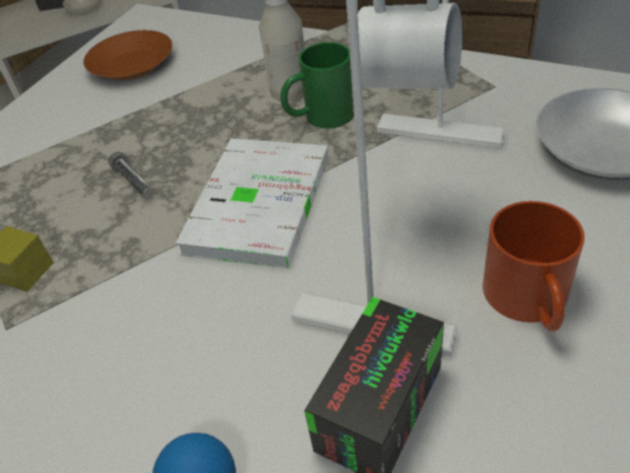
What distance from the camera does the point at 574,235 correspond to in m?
0.610

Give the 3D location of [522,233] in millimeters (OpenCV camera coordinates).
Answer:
(209, -3, 655)

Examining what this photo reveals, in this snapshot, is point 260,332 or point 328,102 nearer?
point 260,332

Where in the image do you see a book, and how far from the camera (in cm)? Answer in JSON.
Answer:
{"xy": [255, 203], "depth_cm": 75.5}

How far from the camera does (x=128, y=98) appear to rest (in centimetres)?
98.3

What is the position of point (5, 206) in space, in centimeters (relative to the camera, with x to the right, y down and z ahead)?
(-39.7, -3.8, 83.0)

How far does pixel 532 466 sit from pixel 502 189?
338 mm

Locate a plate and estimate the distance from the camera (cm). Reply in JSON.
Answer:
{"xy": [128, 54], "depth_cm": 106.8}

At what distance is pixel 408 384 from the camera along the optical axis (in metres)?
0.513

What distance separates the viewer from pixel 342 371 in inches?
20.77

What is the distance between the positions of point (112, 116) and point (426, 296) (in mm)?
555

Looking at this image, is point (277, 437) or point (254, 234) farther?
point (254, 234)

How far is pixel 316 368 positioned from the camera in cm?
61.8

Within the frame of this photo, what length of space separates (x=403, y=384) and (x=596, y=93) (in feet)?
1.702

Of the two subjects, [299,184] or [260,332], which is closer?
[260,332]

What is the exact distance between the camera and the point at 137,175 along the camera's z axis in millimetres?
815

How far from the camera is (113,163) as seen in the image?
2.759 ft

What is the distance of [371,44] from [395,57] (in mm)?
23

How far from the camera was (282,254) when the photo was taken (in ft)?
2.276
